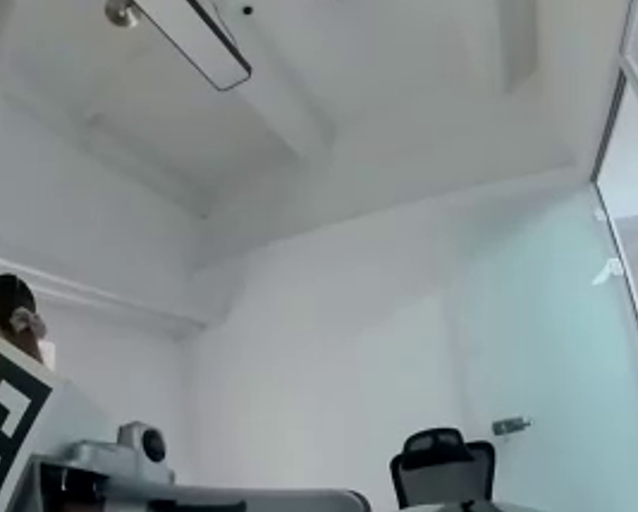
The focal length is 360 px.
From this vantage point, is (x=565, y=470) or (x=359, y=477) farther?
(x=359, y=477)

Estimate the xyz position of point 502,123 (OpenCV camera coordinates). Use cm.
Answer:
(118.2, -97.4, 225.7)

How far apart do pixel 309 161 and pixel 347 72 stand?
72.7cm

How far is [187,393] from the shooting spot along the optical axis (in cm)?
280.5

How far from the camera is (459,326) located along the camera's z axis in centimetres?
187.4

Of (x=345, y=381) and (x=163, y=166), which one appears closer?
(x=345, y=381)

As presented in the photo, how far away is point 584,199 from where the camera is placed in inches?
69.27

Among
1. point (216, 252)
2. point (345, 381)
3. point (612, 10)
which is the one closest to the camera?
point (612, 10)

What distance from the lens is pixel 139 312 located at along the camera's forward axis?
2719 millimetres

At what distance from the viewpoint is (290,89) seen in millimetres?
2631

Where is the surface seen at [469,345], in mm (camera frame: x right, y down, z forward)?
(795, 482, 1803)

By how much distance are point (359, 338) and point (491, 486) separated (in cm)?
116.0

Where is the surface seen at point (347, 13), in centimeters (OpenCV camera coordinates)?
(7.2, -153.4, 222.0)

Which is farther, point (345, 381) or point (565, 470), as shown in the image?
point (345, 381)

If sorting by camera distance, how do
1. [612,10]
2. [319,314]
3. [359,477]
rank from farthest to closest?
[319,314] > [359,477] > [612,10]

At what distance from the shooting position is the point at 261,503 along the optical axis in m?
0.122

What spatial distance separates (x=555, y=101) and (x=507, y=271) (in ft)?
4.197

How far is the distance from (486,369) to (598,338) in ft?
2.130

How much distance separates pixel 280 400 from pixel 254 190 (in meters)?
1.713

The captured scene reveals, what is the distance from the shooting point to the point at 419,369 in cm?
190.6

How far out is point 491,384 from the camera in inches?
65.43

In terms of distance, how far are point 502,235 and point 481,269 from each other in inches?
9.79

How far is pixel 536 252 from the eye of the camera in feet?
5.893
